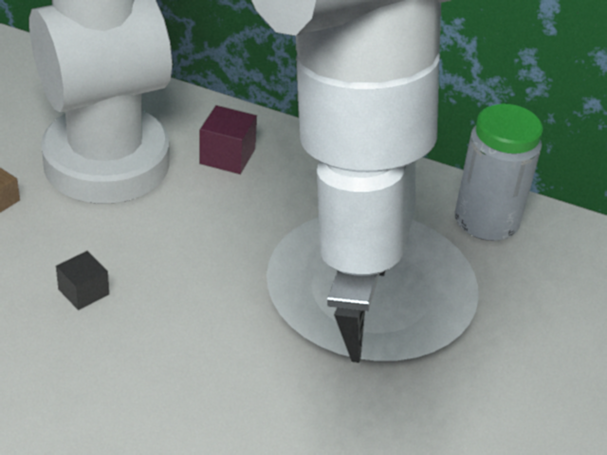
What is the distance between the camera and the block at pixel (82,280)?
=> 0.959 m
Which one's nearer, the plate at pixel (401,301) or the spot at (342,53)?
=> The spot at (342,53)
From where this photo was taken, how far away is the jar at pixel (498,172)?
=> 1.019 m
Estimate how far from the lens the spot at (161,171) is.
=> 1.098 m
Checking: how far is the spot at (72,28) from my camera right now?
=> 0.981 m
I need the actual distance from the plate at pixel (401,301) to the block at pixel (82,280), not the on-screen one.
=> 0.281 m
